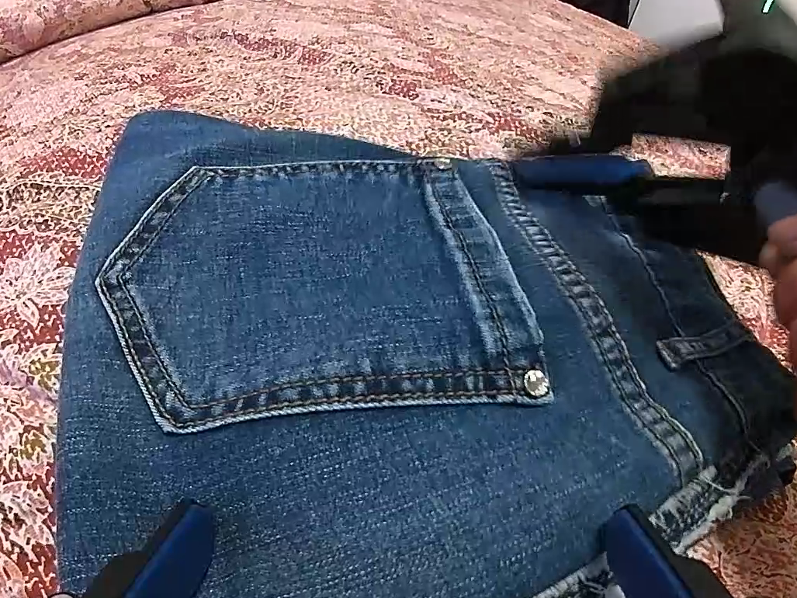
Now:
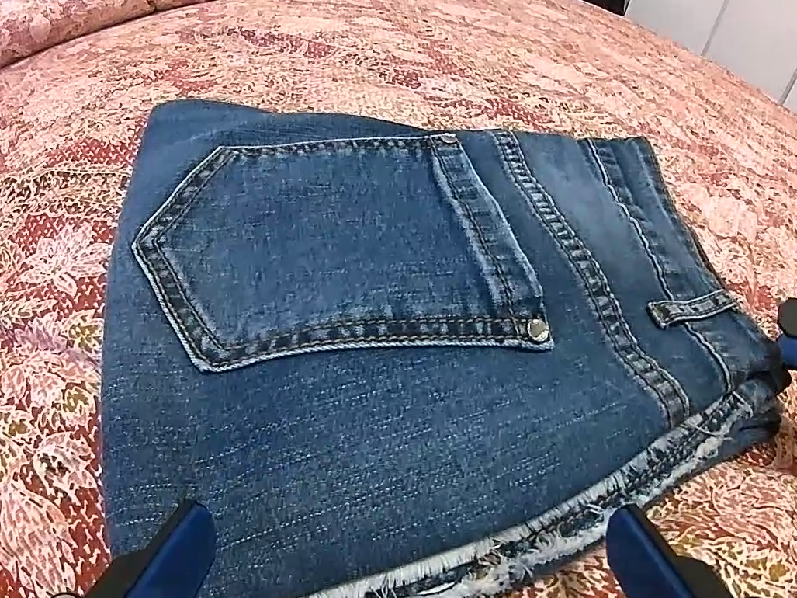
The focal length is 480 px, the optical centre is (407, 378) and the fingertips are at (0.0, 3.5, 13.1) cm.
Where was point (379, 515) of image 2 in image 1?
out of view
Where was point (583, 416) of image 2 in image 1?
[584, 482]
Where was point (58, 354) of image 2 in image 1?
[18, 390]
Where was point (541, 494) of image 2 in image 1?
[535, 573]
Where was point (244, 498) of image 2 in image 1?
[214, 578]
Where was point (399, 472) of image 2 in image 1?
[375, 553]
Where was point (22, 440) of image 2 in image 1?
out of view
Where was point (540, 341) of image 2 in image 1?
[538, 395]
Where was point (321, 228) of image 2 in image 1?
[300, 264]
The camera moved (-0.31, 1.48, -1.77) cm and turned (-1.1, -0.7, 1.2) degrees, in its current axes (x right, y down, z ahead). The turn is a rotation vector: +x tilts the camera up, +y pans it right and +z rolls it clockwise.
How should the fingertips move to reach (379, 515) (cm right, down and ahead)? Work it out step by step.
Same point in image 1: out of view, so can't triangulate
Estimated depth ≈ 11.8 cm
Right of the camera = (x − centre x) × depth ÷ focal length = (379 − 407) × 11.8 ÷ 480 = -0.7 cm
Down from the camera = (y − centre y) × depth ÷ focal length = (515 − 378) × 11.8 ÷ 480 = 3.4 cm
Offset = (right, down, depth) − fingertips = (-0.7, 3.4, 11.8) − (0.0, 3.5, 13.1) = (-0.7, -0.1, -1.3) cm
Is that point where the fingertips would close? yes
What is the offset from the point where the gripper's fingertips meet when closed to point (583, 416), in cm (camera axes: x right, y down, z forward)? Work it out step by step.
Same point in image 1: (584, 482)
Lens distortion: too large to triangulate
Estimated depth ≈ 14.2 cm
Right of the camera ≈ 5.5 cm
Down from the camera ≈ 1.2 cm
Offset = (right, down, depth) − fingertips = (5.5, 1.2, 14.2) − (0.0, 3.5, 13.1) = (5.5, -2.3, 1.1) cm
Is that point where the fingertips would close? no
